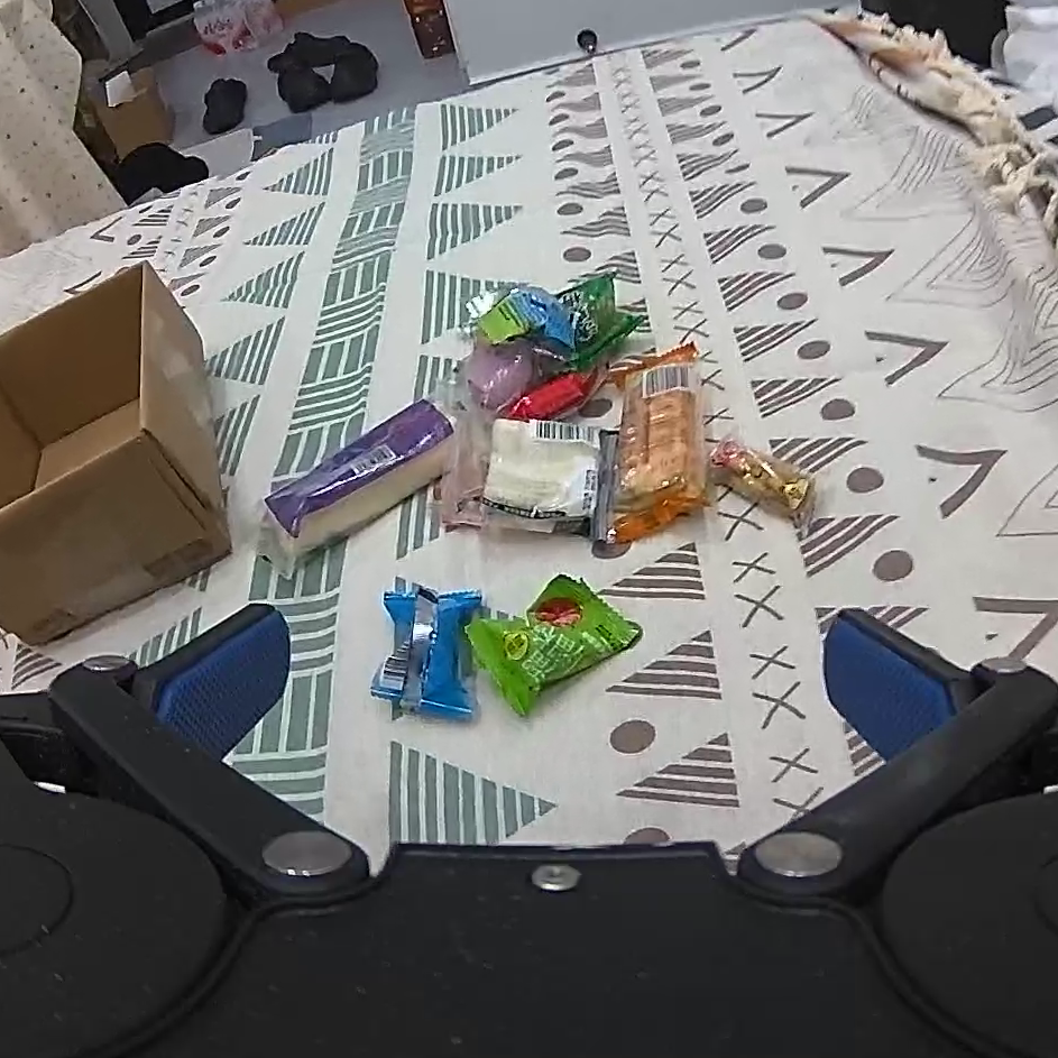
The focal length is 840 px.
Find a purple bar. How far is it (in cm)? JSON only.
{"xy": [356, 474], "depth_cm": 41.5}
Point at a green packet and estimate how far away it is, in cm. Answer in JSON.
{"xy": [552, 641], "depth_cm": 33.7}
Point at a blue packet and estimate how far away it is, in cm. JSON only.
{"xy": [429, 652], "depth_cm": 34.6}
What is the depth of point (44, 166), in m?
0.994
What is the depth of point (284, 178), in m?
0.756
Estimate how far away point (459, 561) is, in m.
0.402
